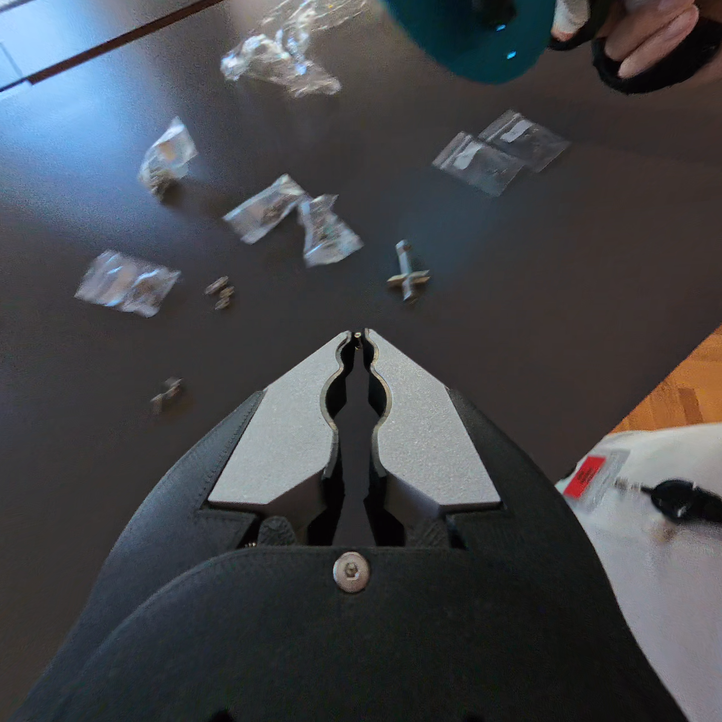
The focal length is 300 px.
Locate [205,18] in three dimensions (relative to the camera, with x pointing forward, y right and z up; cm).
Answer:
(34.2, -17.5, 38.6)

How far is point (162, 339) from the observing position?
0.206 meters

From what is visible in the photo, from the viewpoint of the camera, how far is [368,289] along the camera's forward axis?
0.695 ft

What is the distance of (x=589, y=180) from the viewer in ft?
0.769

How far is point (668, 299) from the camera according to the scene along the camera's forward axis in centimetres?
19.8

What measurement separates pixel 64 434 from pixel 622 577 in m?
0.345

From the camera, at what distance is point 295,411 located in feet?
0.290

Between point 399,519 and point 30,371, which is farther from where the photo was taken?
point 30,371

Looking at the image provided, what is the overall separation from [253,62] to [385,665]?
0.415 meters

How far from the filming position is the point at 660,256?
0.208 m

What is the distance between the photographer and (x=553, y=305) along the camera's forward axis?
201mm

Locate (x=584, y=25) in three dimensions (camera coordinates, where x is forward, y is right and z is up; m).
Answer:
(0.184, 0.136, 0.204)

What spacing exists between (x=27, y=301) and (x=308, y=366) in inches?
10.06

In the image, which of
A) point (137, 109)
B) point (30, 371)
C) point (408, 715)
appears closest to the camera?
point (408, 715)

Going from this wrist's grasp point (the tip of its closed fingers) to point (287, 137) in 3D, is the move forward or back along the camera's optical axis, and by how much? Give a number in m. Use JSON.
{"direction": "forward", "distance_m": 0.115}

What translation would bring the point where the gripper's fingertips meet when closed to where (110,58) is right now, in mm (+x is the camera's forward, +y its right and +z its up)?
(171, -267, 310)

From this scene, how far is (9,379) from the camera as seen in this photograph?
0.200 metres

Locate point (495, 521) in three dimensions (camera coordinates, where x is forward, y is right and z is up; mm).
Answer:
(61, 27, -32)

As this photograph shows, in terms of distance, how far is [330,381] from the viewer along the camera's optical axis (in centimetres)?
10.0

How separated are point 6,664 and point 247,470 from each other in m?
0.205

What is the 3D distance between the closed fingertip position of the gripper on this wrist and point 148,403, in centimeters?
14.4

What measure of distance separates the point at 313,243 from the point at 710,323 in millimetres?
261

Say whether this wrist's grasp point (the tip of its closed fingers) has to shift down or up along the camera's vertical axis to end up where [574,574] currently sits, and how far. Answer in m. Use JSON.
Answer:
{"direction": "down", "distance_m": 0.052}

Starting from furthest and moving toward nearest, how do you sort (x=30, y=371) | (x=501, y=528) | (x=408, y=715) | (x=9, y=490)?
(x=30, y=371), (x=9, y=490), (x=501, y=528), (x=408, y=715)

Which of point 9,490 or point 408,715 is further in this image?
point 9,490

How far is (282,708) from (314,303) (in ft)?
0.631

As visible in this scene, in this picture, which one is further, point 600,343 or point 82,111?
point 82,111
